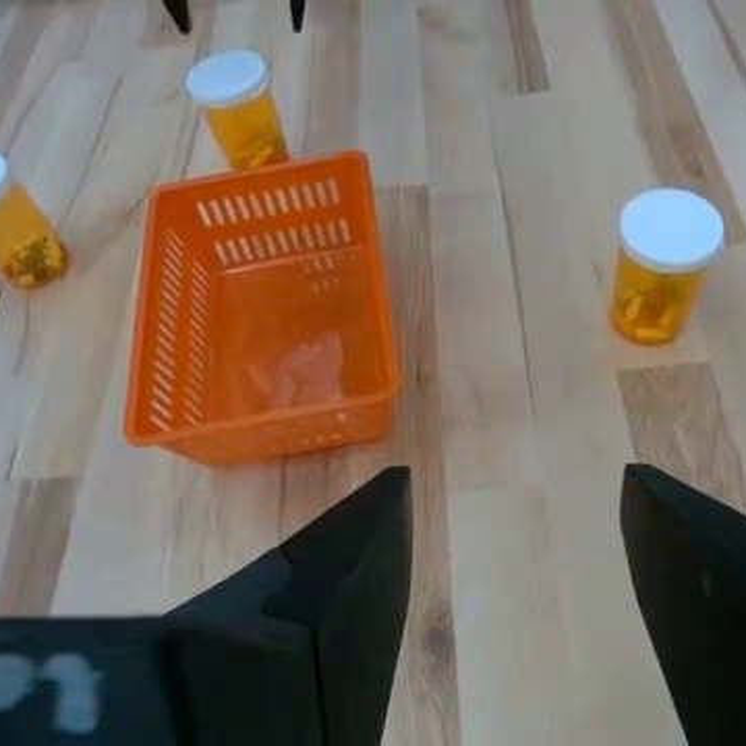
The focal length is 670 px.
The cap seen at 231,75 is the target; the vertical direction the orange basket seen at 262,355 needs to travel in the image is up.
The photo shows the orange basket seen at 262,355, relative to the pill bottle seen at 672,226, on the left.
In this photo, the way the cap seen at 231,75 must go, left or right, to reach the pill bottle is right.
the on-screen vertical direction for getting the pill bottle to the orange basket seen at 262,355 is down
